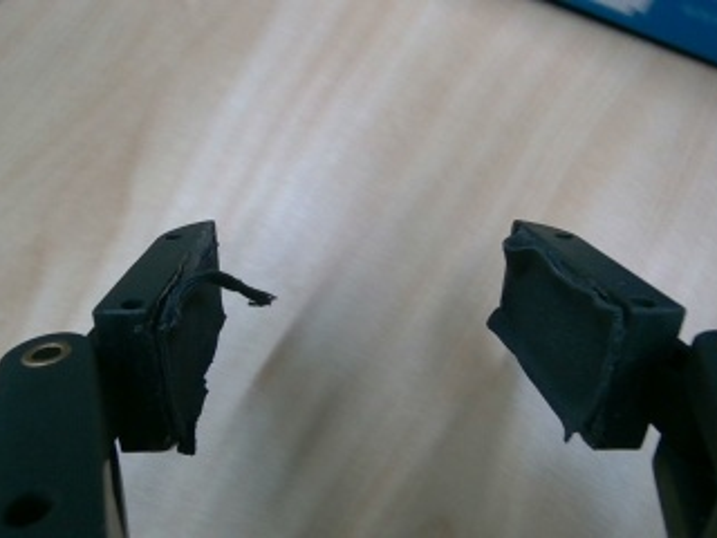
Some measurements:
1. What's the depth of the blue book at column 715, row 34 in this frame?
5 in.
2. How far does the surface at column 131, row 77 lie from the point of view of this shot?
6 in.
3. What's the camera's distance to the surface at column 444, row 310?
5 in.
4. Could you figure out which of the surface at column 117, row 79 and the surface at column 426, row 444 is farther away?
The surface at column 117, row 79.
5. Depth reading at the surface at column 585, row 469?
4 in.
6. At what distance from the camera does the surface at column 476, row 299 appear?
5 in.
7. Give the depth of the surface at column 684, row 263 relative to the camera.
5 in.
